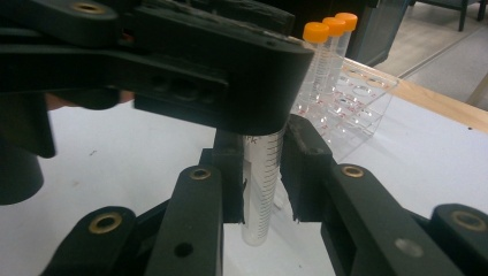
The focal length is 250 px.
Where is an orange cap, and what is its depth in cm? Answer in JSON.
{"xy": [315, 30], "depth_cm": 21.2}
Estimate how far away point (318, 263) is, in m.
0.186
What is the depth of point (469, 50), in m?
2.198
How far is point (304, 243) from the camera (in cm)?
19.8
